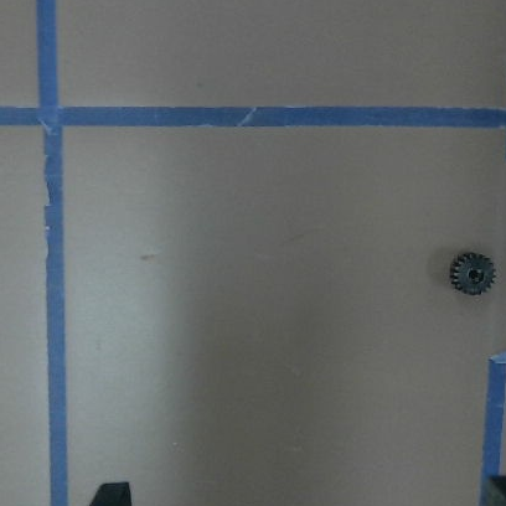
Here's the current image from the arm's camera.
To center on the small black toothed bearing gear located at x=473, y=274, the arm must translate right.
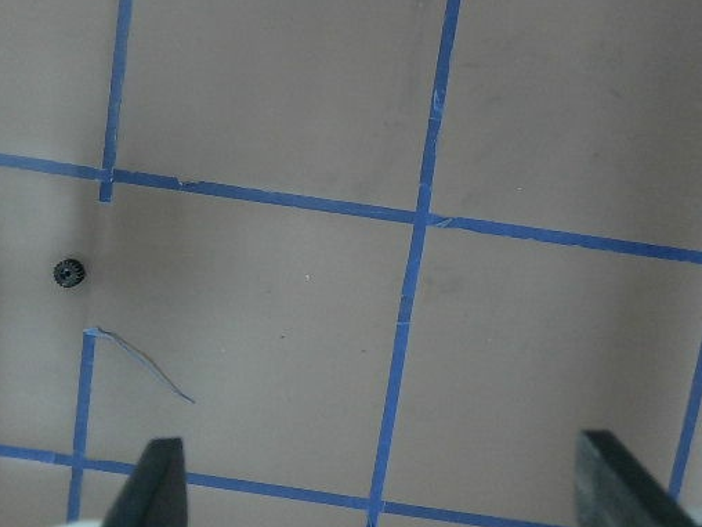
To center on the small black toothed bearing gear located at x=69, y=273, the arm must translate left.
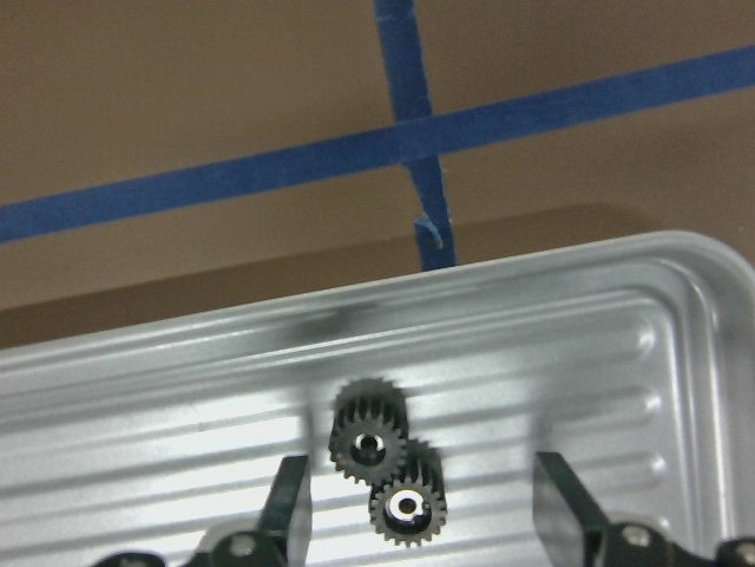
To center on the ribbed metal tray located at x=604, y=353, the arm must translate right.
